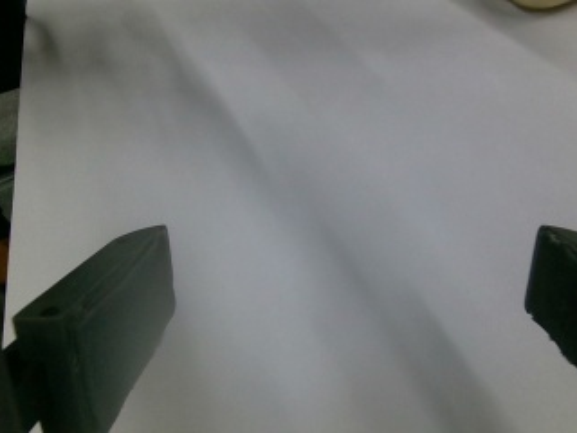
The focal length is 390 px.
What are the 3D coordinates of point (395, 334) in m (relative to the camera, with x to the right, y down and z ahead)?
(0.040, 0.044, 0.142)

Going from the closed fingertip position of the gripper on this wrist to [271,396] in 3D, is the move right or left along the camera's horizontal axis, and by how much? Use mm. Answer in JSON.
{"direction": "left", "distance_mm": 22}

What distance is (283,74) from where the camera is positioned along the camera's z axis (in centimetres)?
24.0

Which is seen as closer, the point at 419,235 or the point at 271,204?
the point at 419,235

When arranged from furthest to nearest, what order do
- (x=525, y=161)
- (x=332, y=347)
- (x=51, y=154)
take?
1. (x=51, y=154)
2. (x=525, y=161)
3. (x=332, y=347)

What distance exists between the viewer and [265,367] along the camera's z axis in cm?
14.5

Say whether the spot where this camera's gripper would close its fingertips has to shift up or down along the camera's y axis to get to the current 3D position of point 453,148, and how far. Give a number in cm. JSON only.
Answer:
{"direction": "up", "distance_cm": 3.9}

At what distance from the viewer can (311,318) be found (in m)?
0.15

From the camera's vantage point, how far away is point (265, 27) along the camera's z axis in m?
0.27

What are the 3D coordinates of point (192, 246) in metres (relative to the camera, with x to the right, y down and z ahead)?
(-0.043, 0.014, 0.182)

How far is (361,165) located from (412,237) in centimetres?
4.6

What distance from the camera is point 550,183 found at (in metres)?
0.17

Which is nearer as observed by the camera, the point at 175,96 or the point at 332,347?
the point at 332,347

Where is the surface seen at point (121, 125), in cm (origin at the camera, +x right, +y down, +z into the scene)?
(-9.9, -5.5, 24.1)

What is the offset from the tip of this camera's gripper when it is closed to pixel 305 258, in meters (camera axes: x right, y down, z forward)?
(-0.009, 0.012, 0.055)

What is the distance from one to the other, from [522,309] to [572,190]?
0.06 meters

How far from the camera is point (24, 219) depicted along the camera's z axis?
0.693ft

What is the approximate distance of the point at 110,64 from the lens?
0.929 ft

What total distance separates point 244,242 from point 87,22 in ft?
0.87

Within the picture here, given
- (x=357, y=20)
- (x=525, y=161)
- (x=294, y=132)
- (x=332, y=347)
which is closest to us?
(x=332, y=347)

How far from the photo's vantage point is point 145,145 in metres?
0.23

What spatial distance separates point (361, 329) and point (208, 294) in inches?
2.55

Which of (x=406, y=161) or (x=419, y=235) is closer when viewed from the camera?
(x=419, y=235)

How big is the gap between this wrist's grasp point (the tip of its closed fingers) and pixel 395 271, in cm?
5.4

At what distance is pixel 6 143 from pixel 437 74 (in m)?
1.67

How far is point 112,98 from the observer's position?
259 millimetres

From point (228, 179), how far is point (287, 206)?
0.04m
